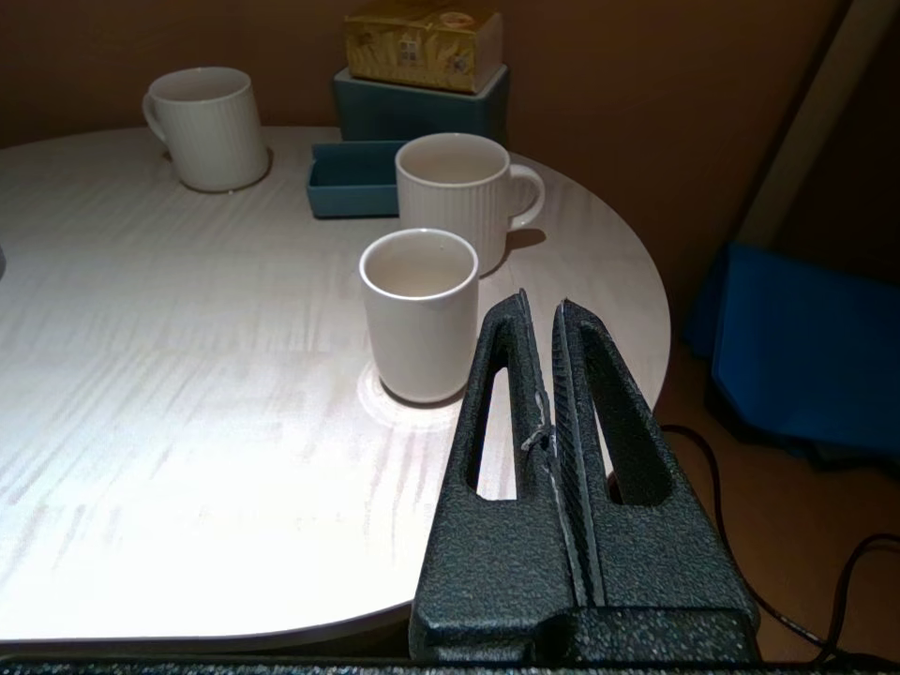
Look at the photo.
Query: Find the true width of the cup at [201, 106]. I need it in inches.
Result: 4 inches
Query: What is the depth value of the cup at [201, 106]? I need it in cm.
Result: 55 centimeters
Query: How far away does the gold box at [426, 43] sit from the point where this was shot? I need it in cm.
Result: 56 centimeters
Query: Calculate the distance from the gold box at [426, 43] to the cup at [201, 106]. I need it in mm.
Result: 217 millimeters
